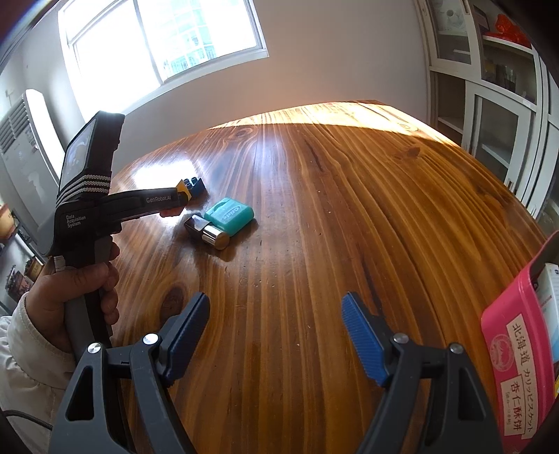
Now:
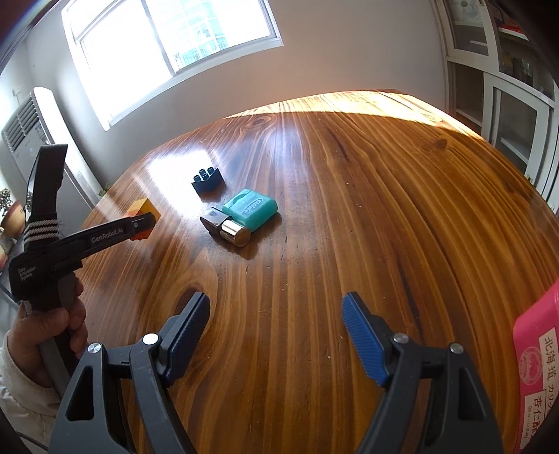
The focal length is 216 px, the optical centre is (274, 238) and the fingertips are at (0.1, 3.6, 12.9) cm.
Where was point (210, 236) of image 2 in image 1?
[192, 240]
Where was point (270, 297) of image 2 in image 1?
[245, 293]
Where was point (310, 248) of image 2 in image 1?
[282, 249]
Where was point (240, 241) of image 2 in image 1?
[220, 244]
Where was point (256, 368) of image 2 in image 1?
[233, 356]
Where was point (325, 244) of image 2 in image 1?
[296, 246]
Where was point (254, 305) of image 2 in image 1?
[232, 300]
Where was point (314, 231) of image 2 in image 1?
[286, 235]
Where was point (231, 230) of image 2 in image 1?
[212, 234]
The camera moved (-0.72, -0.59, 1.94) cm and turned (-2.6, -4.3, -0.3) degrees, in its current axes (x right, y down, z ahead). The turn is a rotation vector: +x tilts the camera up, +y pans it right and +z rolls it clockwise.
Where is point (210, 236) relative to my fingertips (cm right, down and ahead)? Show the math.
Same point in image 1: (192, 240)
Lens distortion: small
Without the rotation = (192, 240) rotated by (2.6, 4.3, 0.3) degrees = (210, 230)
Parallax in y = 230 − 236 = -6 px, too small to triangulate
Estimated depth ≈ 21.5 cm
Right of the camera ≈ -6.6 cm
Down from the camera ≈ -0.3 cm
Offset = (right, down, depth) − fingertips = (-6.6, -0.3, 21.5) − (0.1, 3.6, 12.9) = (-6.7, -3.9, 8.6) cm
Between the fingers? no
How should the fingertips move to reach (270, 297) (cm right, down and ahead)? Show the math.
Same point in image 1: (245, 293)
Lens distortion: small
Without the rotation = (245, 293) rotated by (2.6, 4.3, 0.3) degrees = (261, 282)
Parallax in y = 282 − 297 = -15 px
Pixels from centre = 282 − 238 = 44 px
Depth = (focal length × move down − pixels from centre × move ahead) / parallax = (216 × (-0.59) − 44 × 1.94) / (-15) = (-127.44 − 85.36) / (-15) = -212.8 / (-15) = 14.2 cm
Right of the camera = (x − centre x) × depth / focal length = (270 − 274) × 14.2 / 216 = -0.3 cm
Down from the camera = (y − centre y) × depth / focal length = (297 − 238) × 14.2 / 216 = 3.9 cm
Offset = (right, down, depth) − fingertips = (-0.3, 3.9, 14.2) − (0.1, 3.6, 12.9) = (-0.4, 0.3, 1.3) cm
Between the fingers? maybe
